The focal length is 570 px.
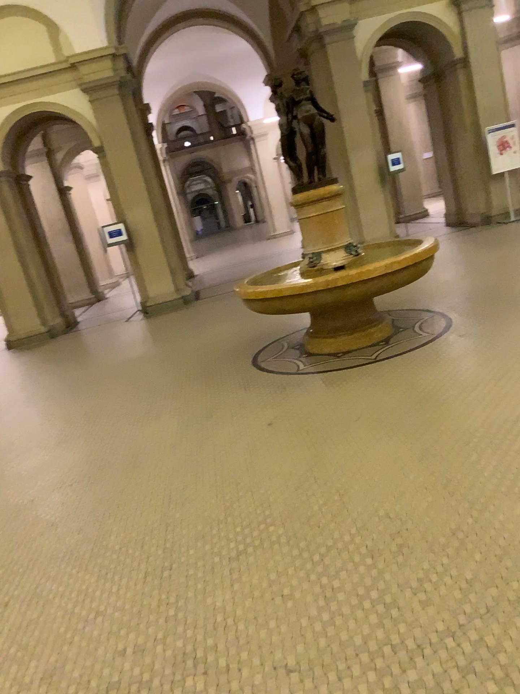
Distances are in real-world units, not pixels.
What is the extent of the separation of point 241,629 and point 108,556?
39.9 inches

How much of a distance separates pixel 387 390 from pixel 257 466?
1231 mm

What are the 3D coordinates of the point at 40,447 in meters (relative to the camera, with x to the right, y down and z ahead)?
(-1.79, 0.89, 4.73)

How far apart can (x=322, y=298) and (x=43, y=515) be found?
8.54ft

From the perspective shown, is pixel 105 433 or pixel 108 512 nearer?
pixel 108 512

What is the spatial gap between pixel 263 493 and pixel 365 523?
69 centimetres

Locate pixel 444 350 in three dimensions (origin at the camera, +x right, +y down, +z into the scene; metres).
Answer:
(1.51, 0.08, 4.67)

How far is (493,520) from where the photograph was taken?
239 centimetres

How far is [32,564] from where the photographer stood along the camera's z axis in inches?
118

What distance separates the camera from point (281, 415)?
4.20 meters

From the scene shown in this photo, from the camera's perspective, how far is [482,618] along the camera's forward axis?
1922 millimetres

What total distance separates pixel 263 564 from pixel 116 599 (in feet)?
2.16

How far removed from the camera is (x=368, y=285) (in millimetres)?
4758

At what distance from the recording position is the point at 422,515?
2566 millimetres

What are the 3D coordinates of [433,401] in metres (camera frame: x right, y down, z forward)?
(1.15, 0.41, 3.77)

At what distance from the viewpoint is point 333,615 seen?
209 cm

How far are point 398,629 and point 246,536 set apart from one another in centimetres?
94

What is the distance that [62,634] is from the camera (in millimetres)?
2389

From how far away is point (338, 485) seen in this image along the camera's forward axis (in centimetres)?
302
